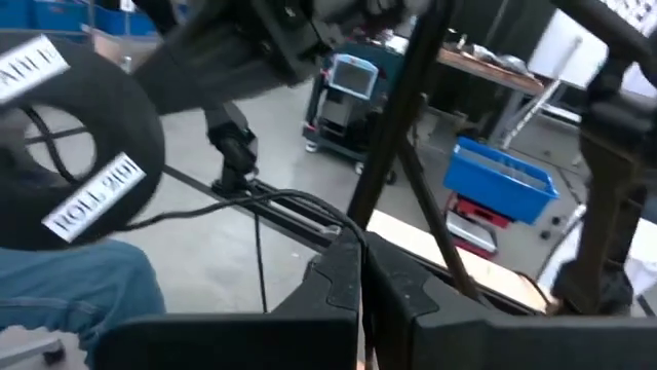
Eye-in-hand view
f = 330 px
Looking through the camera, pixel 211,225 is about 1655mm away.
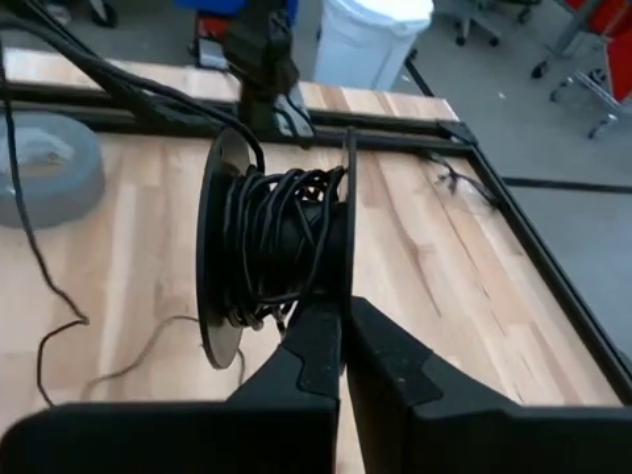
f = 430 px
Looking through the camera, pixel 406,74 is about 2696mm away.
